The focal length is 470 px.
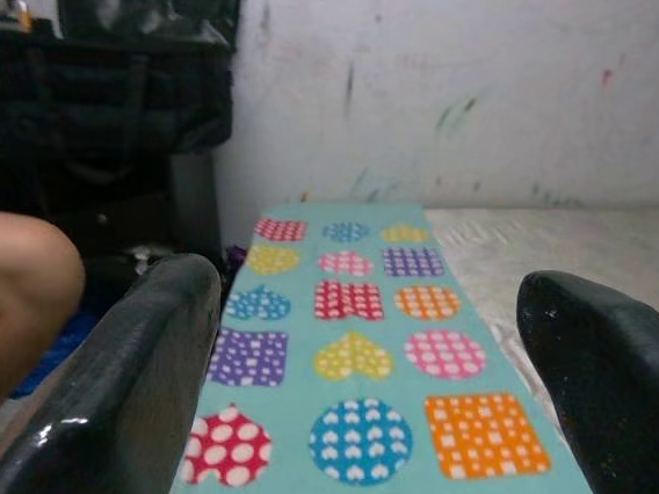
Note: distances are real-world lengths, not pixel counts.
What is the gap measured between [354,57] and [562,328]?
1.285 m

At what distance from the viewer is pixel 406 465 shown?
54.5 centimetres

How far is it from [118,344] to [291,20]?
1305 mm

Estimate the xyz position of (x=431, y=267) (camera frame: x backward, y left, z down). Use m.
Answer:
(-1.023, -0.222, 0.045)

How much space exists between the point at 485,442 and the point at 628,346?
57.6cm

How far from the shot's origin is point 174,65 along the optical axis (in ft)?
2.990

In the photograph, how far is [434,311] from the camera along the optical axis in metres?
0.860

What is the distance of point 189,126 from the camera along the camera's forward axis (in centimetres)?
96.7

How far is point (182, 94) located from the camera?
3.075ft

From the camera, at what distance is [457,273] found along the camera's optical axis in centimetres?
100.2

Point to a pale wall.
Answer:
[453,84]

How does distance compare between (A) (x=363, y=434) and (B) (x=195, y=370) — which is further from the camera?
(A) (x=363, y=434)

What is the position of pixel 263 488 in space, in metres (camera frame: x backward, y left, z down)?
(-0.517, 0.072, 0.268)

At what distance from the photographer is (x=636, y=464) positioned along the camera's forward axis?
6.5cm

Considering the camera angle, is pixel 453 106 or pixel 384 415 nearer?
pixel 384 415

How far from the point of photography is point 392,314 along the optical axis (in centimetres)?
84.7

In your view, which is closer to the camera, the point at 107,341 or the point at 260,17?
the point at 107,341

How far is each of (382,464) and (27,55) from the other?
941 mm
